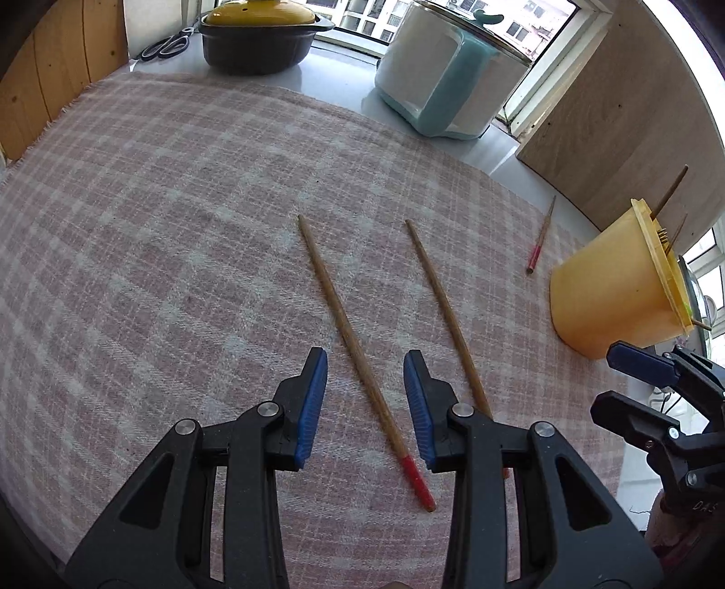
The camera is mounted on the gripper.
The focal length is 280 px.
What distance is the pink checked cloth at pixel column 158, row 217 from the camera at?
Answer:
6.2in
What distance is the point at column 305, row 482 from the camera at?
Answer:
5.0in
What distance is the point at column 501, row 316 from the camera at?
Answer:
8.5in
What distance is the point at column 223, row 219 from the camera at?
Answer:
6.8in
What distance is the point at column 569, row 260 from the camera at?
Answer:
9.4in
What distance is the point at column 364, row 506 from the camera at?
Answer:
5.1in
